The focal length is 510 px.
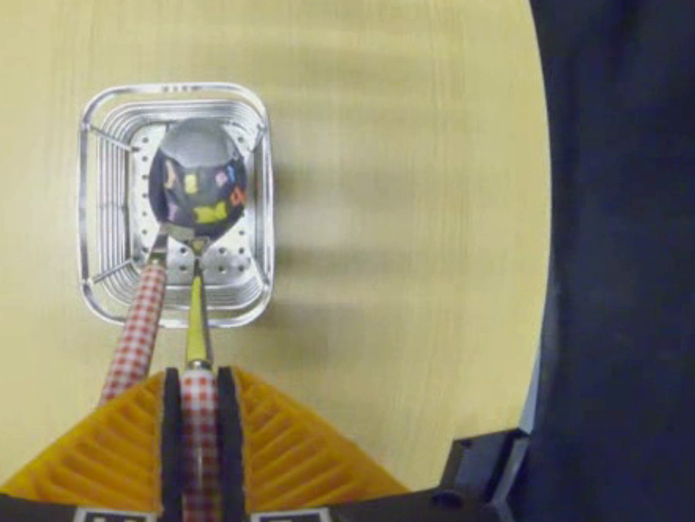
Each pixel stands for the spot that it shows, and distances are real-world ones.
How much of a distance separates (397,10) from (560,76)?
2.276 feet

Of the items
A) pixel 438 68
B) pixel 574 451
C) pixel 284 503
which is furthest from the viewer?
pixel 574 451

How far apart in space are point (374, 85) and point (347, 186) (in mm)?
75

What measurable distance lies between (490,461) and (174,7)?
1.340 ft

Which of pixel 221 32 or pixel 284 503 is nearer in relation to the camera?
pixel 284 503

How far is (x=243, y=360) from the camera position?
0.301m

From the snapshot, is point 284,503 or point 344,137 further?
point 344,137

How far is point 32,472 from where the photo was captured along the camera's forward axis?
0.272 ft

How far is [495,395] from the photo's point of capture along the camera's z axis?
0.343 meters

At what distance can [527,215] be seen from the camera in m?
0.333

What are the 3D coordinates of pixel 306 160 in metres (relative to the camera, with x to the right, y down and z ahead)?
(-0.024, -0.068, 0.295)

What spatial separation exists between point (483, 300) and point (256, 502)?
26.5 centimetres

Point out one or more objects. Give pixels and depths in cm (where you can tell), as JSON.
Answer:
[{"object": "fork", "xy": [136, 330]}, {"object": "wire cutlery holder", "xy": [114, 190]}, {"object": "wooden table", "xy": [44, 35], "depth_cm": 24.9}]

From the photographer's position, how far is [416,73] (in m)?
0.305

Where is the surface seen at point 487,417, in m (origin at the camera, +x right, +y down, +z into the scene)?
(0.107, 0.132, 0.344)

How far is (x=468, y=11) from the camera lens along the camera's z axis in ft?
1.012

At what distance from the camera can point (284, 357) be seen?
0.306m

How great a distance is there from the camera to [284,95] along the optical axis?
0.945ft
